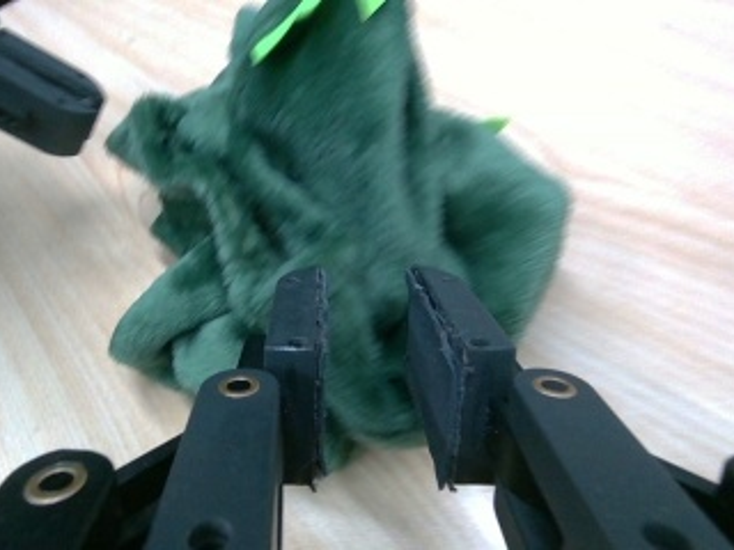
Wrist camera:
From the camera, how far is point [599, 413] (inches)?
About 2.6 inches.

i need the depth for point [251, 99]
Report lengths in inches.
Approximately 5.4 inches.

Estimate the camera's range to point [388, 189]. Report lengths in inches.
Maybe 4.5 inches.

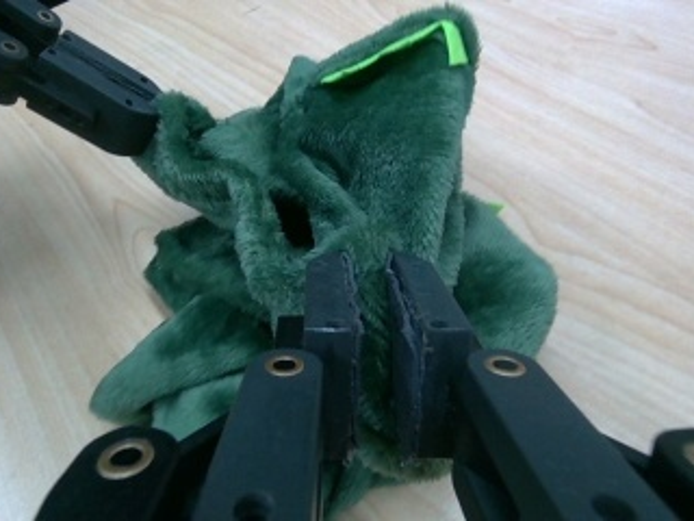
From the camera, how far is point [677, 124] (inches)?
About 9.3 inches.

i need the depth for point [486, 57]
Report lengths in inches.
Approximately 11.3 inches.

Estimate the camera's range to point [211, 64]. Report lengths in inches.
Maybe 12.6 inches.

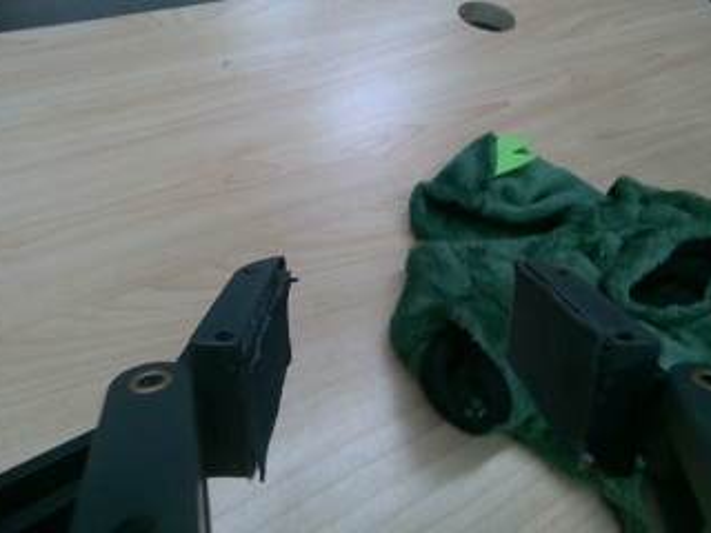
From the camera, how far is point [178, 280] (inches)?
About 8.7 inches.

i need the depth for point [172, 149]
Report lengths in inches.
Approximately 10.6 inches.

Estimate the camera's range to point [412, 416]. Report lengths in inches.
Maybe 7.8 inches.

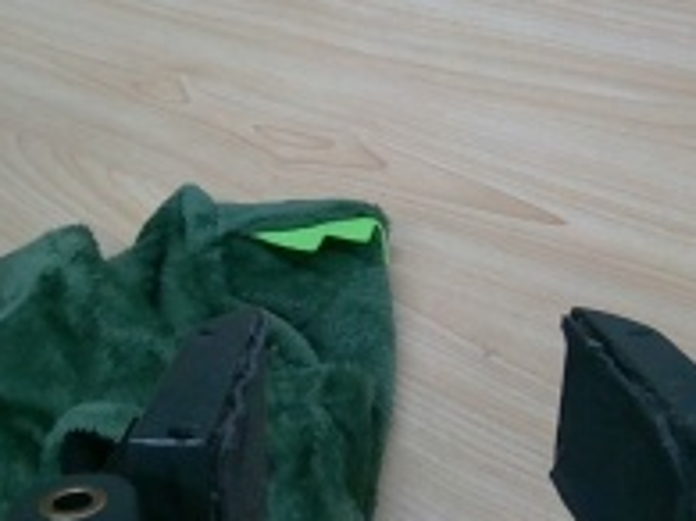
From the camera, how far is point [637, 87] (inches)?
About 12.7 inches.

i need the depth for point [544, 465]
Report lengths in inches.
Approximately 8.4 inches.

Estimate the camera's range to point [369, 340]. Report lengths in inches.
Maybe 9.0 inches.

